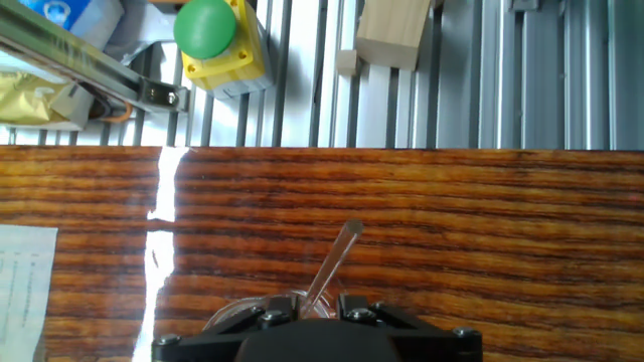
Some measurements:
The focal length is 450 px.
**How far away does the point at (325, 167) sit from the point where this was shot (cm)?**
46.2

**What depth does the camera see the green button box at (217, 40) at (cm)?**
41.0

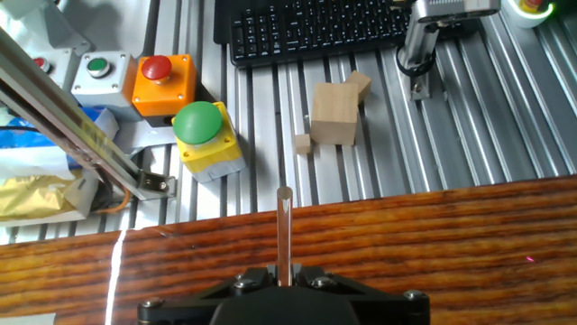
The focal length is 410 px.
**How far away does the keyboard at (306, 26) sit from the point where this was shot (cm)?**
62.5

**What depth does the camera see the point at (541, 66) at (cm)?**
57.9

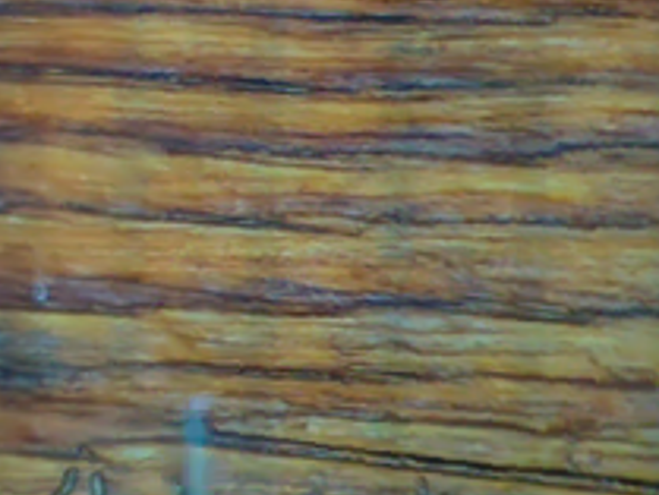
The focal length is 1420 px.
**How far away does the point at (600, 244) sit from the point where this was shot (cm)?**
42.5

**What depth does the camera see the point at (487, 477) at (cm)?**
42.7

